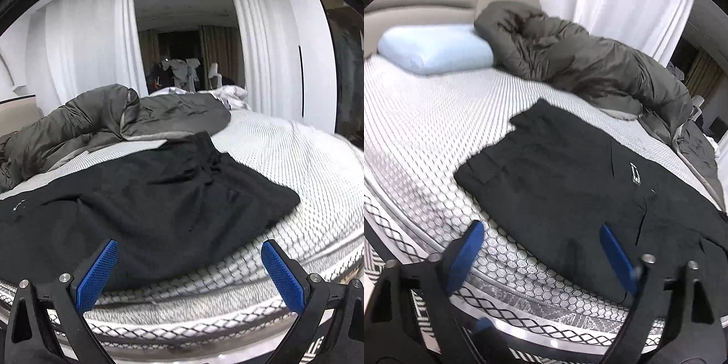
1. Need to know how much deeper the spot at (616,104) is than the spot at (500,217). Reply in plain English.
Looks like 42.4 centimeters.
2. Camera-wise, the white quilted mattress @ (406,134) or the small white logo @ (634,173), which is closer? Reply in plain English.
the white quilted mattress
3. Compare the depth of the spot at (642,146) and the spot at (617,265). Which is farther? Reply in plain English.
The spot at (642,146), it's more distant.
